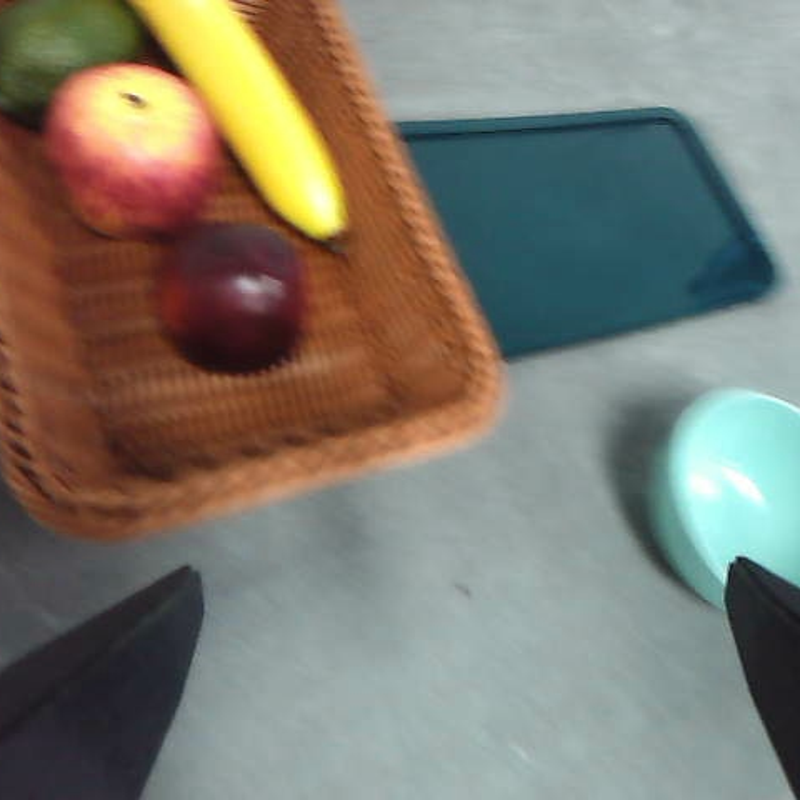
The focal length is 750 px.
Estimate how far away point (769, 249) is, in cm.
53.4
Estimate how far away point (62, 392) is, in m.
0.30
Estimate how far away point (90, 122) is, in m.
0.31
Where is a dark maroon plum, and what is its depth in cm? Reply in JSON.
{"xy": [234, 294], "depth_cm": 30.7}
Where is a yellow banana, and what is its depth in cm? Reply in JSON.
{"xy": [247, 104], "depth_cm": 36.4}
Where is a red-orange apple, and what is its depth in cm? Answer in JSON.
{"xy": [129, 144], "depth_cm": 30.9}
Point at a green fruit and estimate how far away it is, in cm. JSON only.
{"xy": [47, 42], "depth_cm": 33.2}
